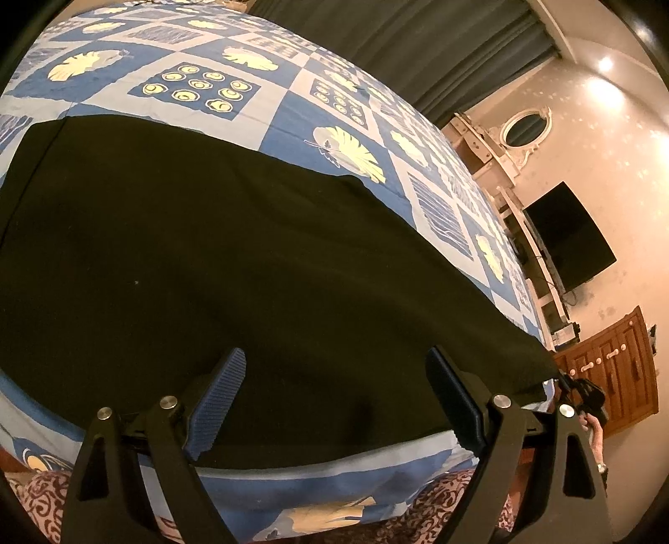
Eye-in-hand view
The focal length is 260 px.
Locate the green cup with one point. Not in this picture.
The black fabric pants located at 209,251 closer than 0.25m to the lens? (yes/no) Yes.
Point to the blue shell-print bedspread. 293,121
